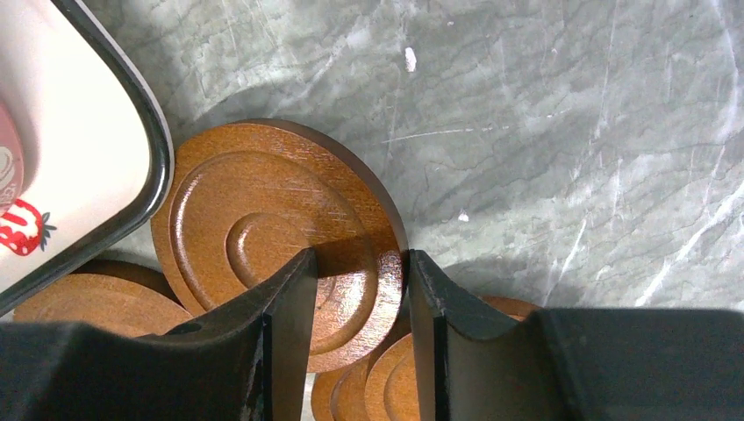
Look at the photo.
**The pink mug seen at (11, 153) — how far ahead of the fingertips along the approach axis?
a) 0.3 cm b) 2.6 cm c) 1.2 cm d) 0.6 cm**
b

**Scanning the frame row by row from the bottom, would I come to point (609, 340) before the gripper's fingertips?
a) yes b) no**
a

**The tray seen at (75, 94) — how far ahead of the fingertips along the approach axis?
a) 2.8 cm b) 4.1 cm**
b

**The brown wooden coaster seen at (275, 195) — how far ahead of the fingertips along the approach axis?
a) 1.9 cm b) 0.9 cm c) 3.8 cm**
a

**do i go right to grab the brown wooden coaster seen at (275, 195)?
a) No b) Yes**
a

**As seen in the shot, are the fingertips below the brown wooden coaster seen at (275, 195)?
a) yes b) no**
a

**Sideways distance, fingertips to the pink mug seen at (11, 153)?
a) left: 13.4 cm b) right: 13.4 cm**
a

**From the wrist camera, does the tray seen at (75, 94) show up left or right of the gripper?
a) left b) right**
a

